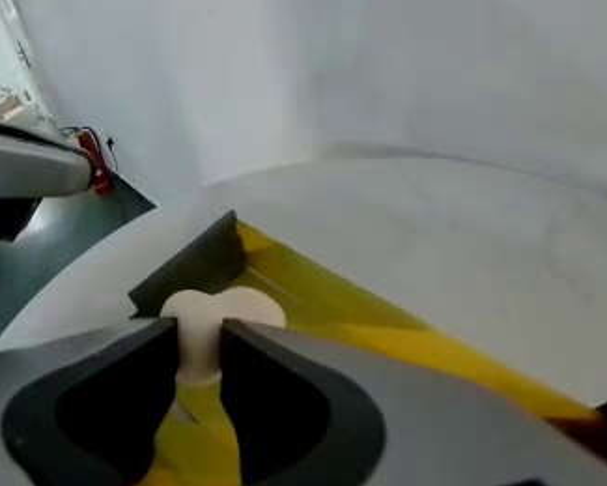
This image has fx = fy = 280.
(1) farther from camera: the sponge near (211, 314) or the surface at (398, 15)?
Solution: The surface at (398, 15).
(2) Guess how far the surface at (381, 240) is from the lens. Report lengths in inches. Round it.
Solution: 9 inches.
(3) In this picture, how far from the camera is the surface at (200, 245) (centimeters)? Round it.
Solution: 15 centimeters.
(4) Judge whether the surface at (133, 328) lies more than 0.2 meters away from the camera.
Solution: No.
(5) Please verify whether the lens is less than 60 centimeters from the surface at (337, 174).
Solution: Yes.
